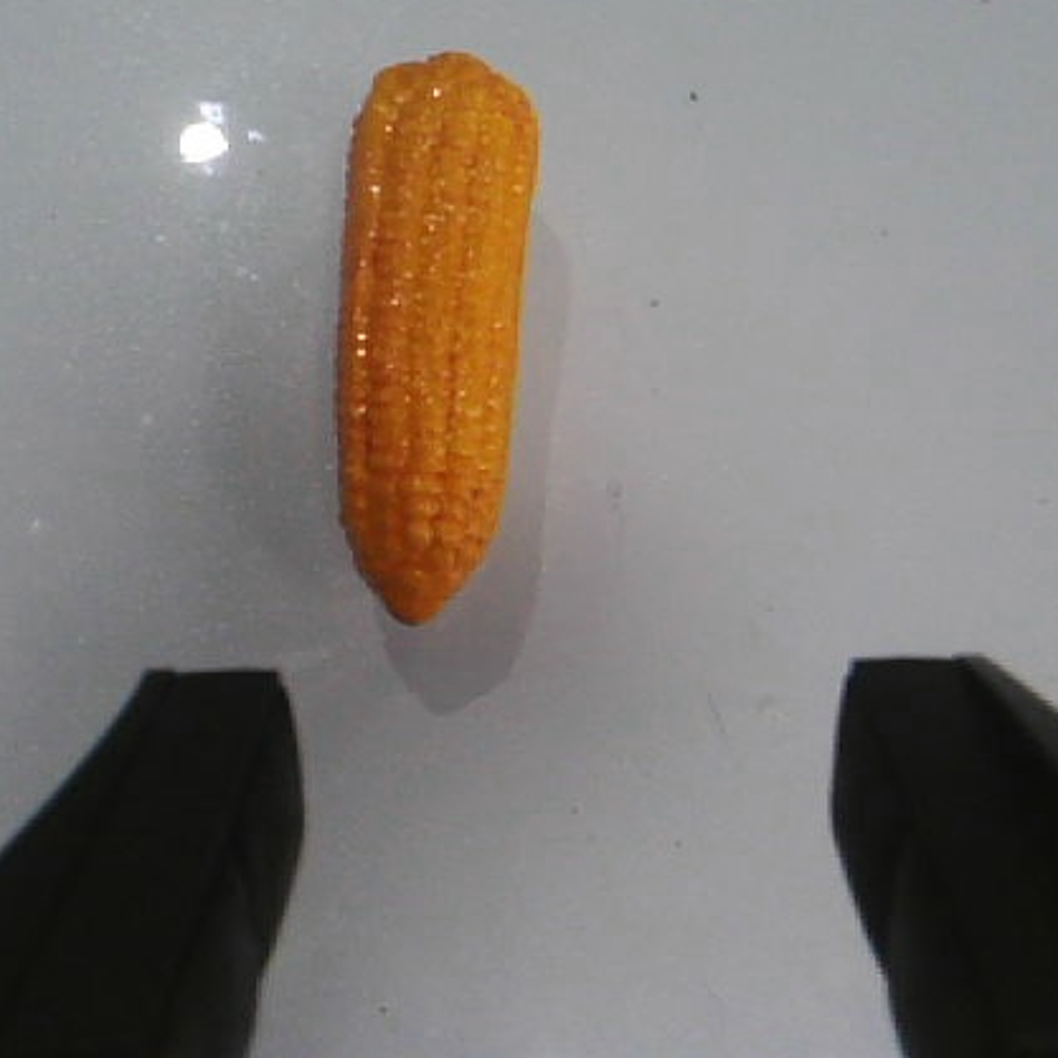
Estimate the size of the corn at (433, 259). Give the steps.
Physical size ≈ 13.5 cm
Opposite edges: (399, 616), (454, 53)
Apparent size = sqrt((454 - 399)^2 + (616 - 53)^2) = 566 px
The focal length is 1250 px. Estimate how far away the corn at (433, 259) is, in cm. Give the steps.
Depth = focal length * physical size / apparent size = 1250 * 13.5 / 566 = 29.8 cm
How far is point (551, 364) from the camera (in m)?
0.323
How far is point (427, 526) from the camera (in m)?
0.274
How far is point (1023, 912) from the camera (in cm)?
8.4
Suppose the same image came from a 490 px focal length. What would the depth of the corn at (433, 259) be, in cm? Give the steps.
Depth = focal length * physical size / apparent size = 490 * 13.5 / 566 = 11.7 cm
